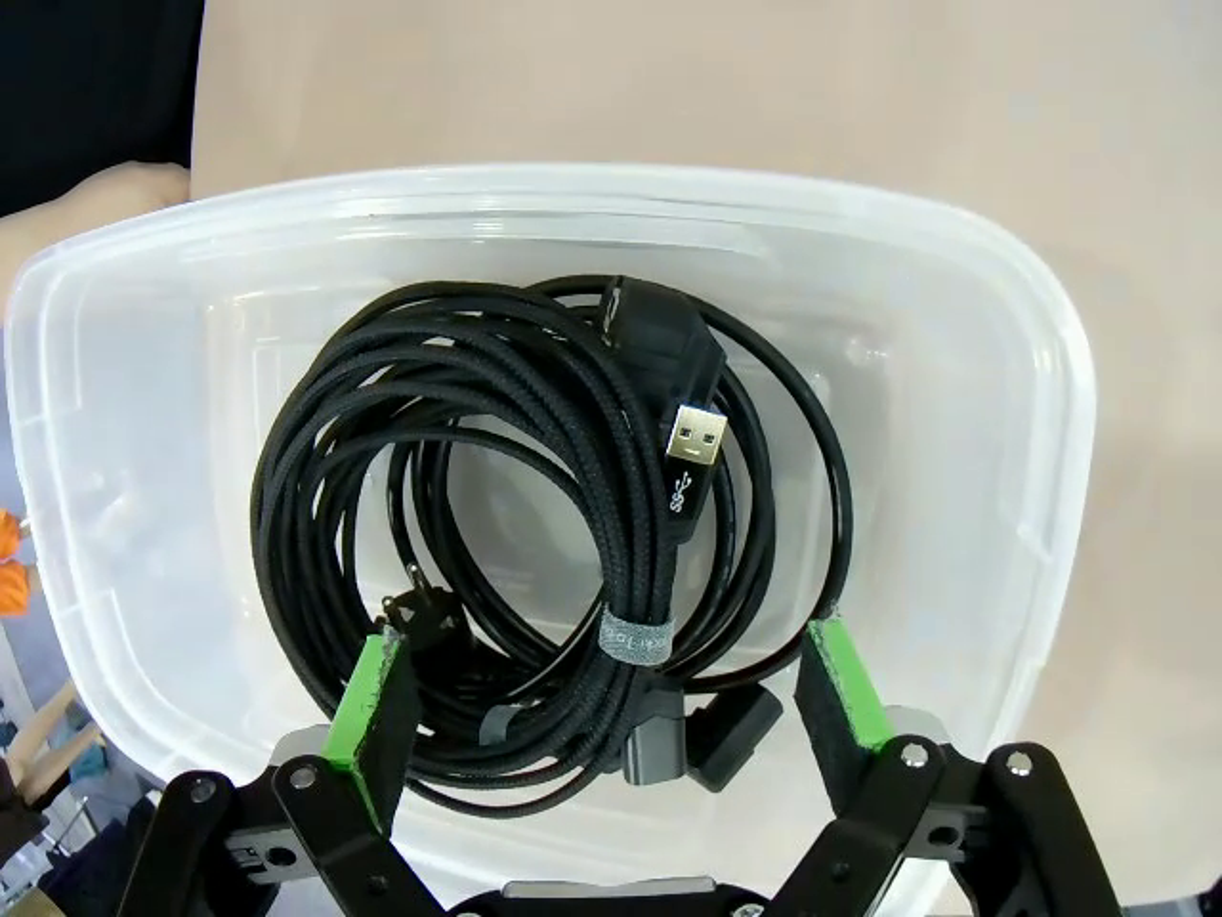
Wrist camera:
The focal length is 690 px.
What's the grasp width for the silver USB plug? No need to be exact. Answer: 14 millimetres.
The silver USB plug is how far from the camera? No need to be exact. Answer: 184 millimetres.
